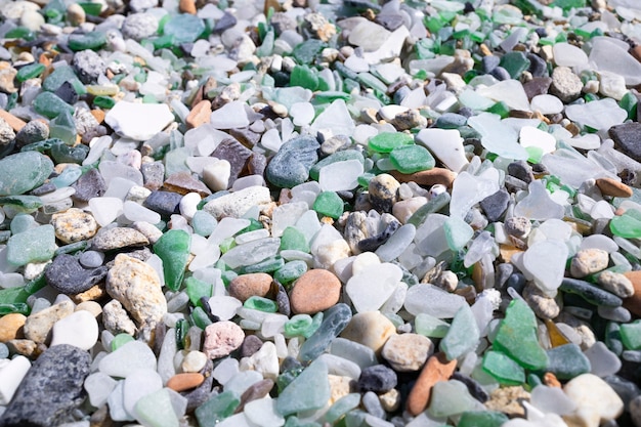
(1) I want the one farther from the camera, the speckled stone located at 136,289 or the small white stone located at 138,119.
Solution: small white stone
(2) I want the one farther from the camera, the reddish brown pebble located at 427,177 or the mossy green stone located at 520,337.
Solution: reddish brown pebble
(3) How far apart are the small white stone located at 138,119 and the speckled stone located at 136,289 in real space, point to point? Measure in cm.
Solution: 11
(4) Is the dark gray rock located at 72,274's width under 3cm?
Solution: Yes.
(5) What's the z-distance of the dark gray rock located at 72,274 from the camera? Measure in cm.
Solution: 33
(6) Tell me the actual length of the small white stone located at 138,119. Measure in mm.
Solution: 30
